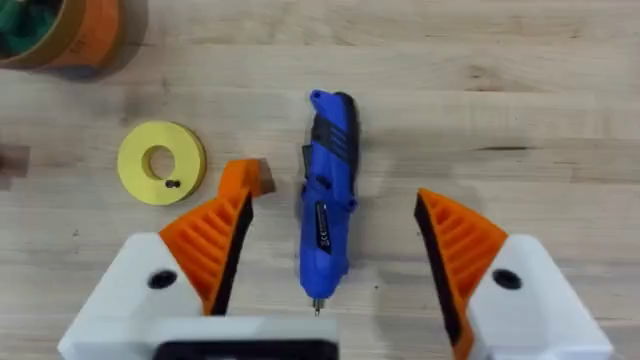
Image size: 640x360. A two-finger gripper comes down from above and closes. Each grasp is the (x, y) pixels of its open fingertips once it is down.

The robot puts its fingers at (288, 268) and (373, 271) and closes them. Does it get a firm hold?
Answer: No

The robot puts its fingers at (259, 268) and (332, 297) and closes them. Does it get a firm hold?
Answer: No

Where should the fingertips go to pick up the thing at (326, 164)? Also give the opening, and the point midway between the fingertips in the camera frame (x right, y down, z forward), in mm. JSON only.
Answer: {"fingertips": [[292, 192], [367, 193]], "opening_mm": 77, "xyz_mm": [6, 19, 374]}

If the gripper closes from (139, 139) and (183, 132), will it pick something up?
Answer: No

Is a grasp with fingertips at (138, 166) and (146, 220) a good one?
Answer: No

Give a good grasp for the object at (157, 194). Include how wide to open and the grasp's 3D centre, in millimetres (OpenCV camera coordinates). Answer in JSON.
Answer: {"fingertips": [[164, 113], [165, 160]], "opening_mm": 51, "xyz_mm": [-170, -40, 391]}

